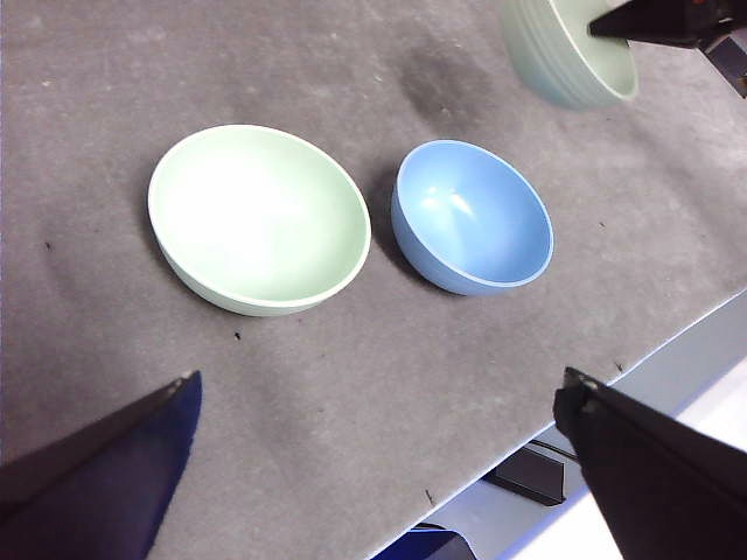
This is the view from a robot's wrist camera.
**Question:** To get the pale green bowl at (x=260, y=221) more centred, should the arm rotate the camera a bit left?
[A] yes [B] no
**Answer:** A

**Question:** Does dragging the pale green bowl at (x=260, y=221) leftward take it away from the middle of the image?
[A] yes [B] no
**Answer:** A

